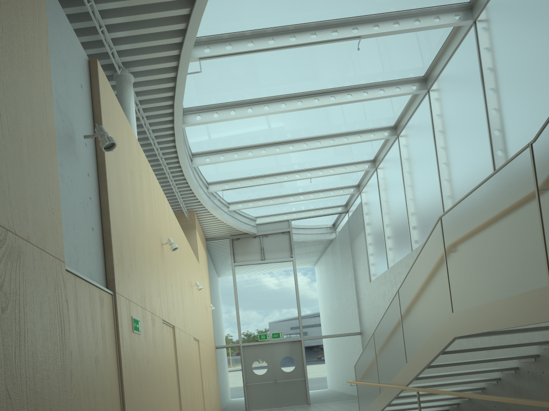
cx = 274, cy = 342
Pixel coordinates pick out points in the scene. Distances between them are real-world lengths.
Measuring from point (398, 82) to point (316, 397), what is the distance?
9.15m

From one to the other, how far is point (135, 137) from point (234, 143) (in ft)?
15.2

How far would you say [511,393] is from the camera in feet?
21.2

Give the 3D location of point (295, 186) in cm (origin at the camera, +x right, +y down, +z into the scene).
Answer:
(57, -429, 1258)

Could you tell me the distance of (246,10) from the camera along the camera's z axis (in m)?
5.86

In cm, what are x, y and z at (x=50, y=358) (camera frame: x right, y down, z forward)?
(-121, 9, 246)

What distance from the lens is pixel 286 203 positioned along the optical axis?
13.9 meters

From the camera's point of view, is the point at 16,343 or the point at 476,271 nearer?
the point at 16,343

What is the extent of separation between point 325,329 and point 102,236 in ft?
37.1

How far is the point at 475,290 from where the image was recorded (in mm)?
4112

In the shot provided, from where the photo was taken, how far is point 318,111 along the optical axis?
28.6ft

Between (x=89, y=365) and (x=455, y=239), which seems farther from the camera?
(x=455, y=239)

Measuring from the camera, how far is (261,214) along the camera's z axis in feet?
48.2

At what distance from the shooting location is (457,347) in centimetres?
801

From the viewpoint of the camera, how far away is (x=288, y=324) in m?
14.7

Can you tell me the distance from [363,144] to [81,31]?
22.9ft

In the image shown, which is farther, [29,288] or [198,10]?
[198,10]

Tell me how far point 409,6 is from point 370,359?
5.24m

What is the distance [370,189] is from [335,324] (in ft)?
14.3

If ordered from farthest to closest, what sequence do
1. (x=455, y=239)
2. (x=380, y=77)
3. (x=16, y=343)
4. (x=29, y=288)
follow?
(x=380, y=77) → (x=455, y=239) → (x=29, y=288) → (x=16, y=343)

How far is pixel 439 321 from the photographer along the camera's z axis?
195 inches

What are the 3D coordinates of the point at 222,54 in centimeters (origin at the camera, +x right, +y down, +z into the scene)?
(-72, -397, 629)

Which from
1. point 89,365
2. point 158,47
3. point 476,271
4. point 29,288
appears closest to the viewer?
point 29,288
